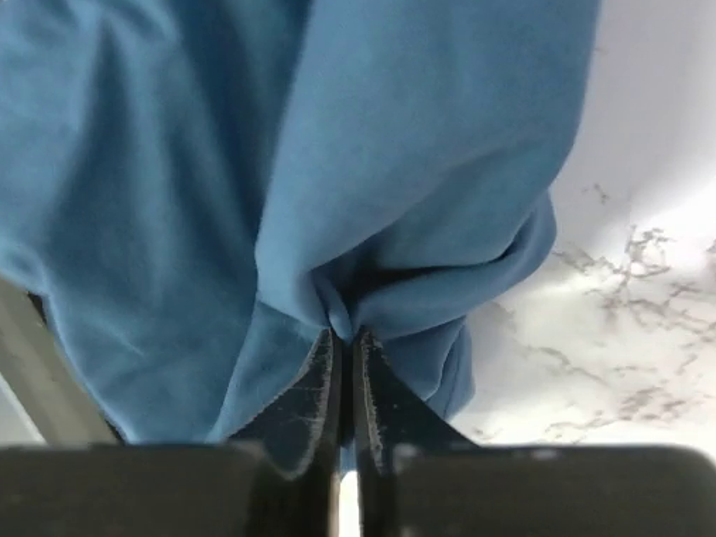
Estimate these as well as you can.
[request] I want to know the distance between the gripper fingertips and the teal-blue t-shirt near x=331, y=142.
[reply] Right now, the teal-blue t-shirt near x=331, y=142 is 0.063 meters from the gripper tips.
